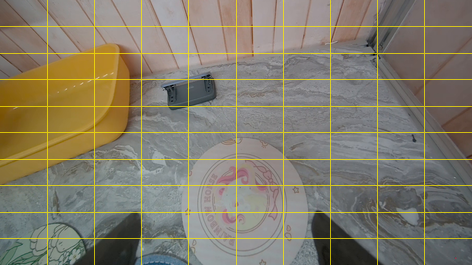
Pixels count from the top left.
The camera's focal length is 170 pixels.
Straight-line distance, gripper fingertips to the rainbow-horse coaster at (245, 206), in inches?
6.7 inches
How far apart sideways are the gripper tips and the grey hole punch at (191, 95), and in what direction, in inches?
Left: 3.3 inches
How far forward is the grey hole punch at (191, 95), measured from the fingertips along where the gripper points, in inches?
11.4 inches
